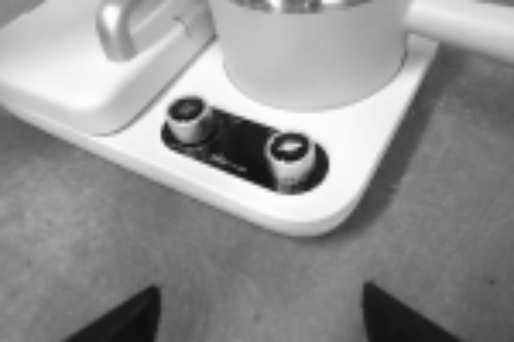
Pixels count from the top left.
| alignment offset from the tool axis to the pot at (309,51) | 3.2 centimetres right, 7.4 centimetres up |
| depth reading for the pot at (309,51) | 25.4 centimetres |
